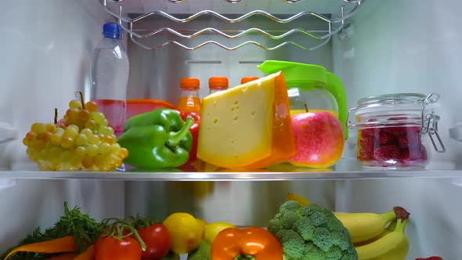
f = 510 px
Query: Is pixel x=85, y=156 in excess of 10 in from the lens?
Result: Yep
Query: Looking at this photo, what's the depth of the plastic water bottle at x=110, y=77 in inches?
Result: It's 32.8 in away.
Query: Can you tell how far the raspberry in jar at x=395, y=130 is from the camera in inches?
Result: I'd estimate 26.8 in.
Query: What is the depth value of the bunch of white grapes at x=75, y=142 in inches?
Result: Somewhere near 25.2 in.
